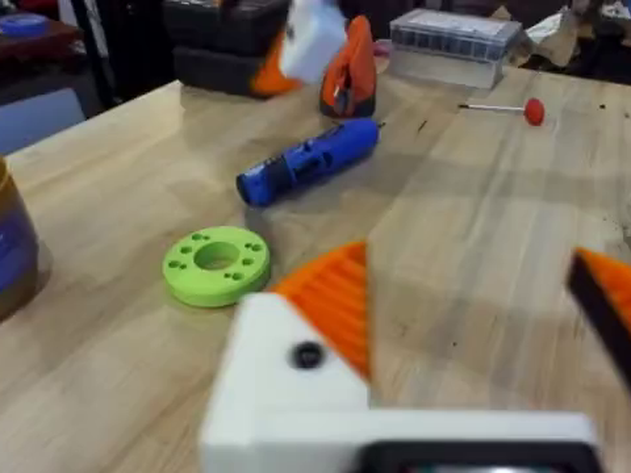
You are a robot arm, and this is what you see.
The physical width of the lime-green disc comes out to 9 cm.
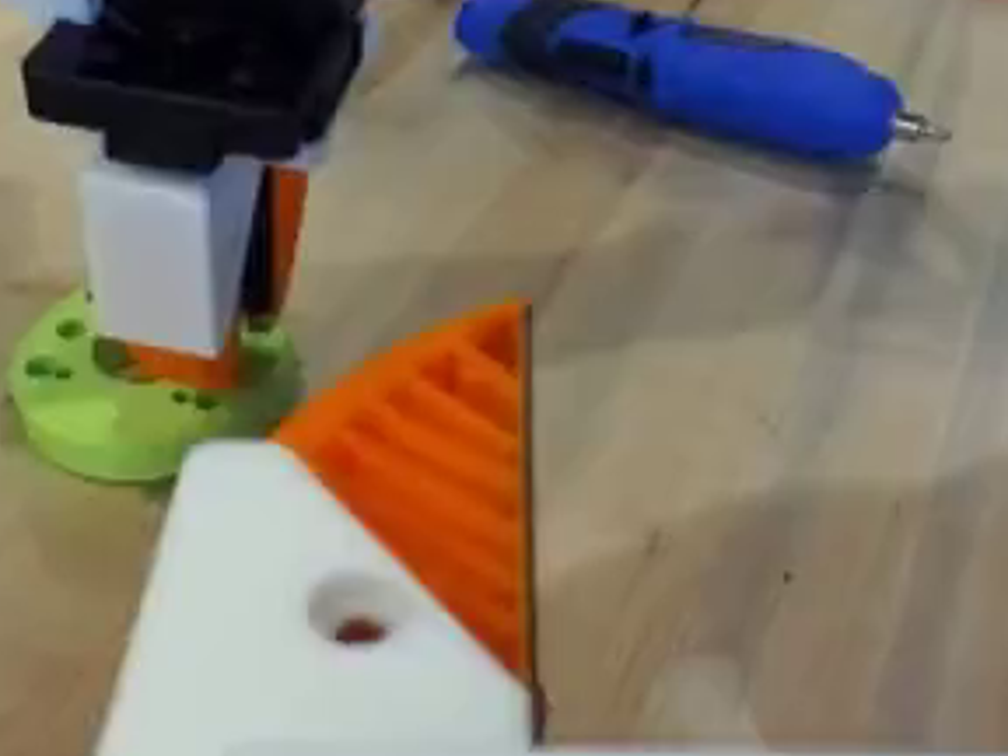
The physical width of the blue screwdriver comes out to 4 cm.
